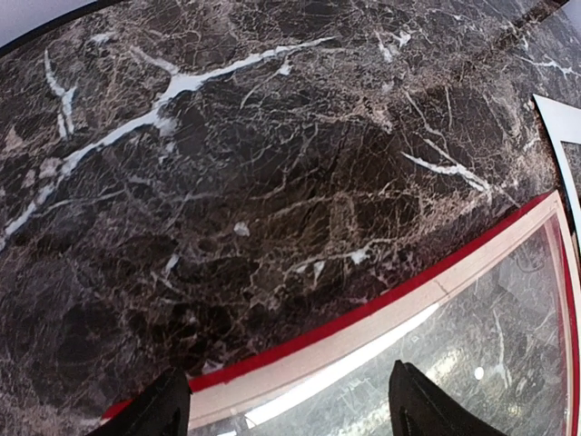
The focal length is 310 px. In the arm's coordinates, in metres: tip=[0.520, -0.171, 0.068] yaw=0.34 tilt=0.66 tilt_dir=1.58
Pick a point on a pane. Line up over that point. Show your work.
Pane: pixel (491, 347)
Going straight down, the gripper lands at: (273, 363)
Offset right in the image ≈ 0.155 m
Offset up in the image ≈ -0.020 m (measured in the arm's xy plane; from this camera angle, the point appears above the landing spot)
Image right, in the arm's axes = (cos(yaw), sin(yaw)) = (cos(0.34), sin(0.34)) = (0.943, 0.333)
Image up, in the arm's axes = (-sin(yaw), cos(yaw)) = (-0.333, 0.943)
Move = offset right * image right + offset up * image up = 0.155 * (0.943, 0.333) + (-0.020) * (-0.333, 0.943) = (0.153, 0.033) m
New position = tip + move = (0.520, -0.171) + (0.153, 0.033) = (0.673, -0.138) m
Distance to move = sqrt(0.153^2 + 0.033^2) = 0.157 m
Lined up before moving (within 0.02 m)? 0.157 >= 0.02, so no
